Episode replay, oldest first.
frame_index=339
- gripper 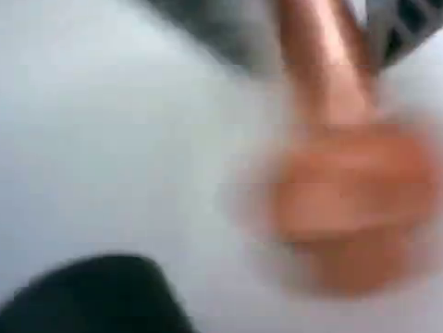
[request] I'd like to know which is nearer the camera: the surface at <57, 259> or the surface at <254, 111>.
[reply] The surface at <254, 111>
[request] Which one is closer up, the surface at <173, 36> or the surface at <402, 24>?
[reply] The surface at <402, 24>
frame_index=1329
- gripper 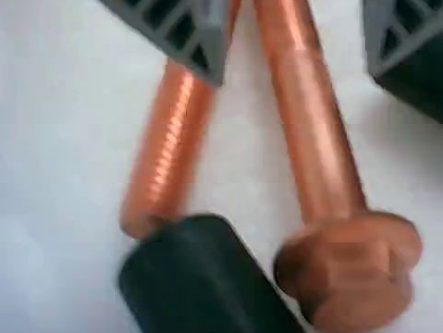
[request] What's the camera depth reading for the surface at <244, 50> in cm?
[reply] Around 15.3 centimetres
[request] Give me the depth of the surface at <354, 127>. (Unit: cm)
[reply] Around 16.1 centimetres
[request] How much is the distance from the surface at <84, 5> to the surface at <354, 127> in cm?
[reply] Around 11.1 centimetres
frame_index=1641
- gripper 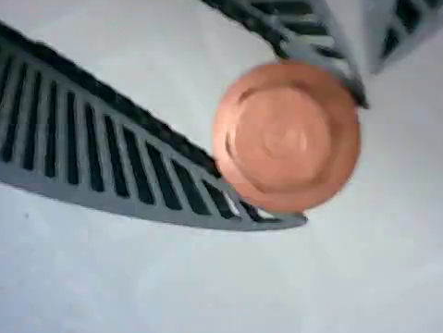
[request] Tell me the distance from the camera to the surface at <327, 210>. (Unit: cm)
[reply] Around 30.0 centimetres
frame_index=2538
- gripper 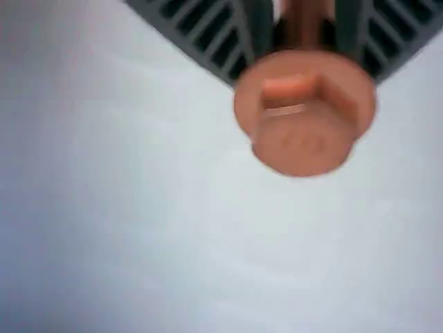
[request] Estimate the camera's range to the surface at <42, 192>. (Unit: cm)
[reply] Around 26.8 centimetres
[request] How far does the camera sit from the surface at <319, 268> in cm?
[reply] Around 27.4 centimetres
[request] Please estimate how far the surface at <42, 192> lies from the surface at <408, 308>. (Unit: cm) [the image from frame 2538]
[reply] Around 33.1 centimetres
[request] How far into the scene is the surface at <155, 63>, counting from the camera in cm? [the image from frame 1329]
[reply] Around 15.8 centimetres
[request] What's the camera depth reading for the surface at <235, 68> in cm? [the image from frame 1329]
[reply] Around 15.6 centimetres
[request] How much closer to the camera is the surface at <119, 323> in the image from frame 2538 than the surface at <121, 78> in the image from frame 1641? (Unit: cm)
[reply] 7.5 centimetres
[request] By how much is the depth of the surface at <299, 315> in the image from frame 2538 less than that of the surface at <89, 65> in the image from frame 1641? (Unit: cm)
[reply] 6.2 centimetres
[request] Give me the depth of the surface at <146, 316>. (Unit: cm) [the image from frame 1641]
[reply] Around 29.0 centimetres
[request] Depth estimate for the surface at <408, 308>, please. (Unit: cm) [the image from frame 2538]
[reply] Around 27.1 centimetres
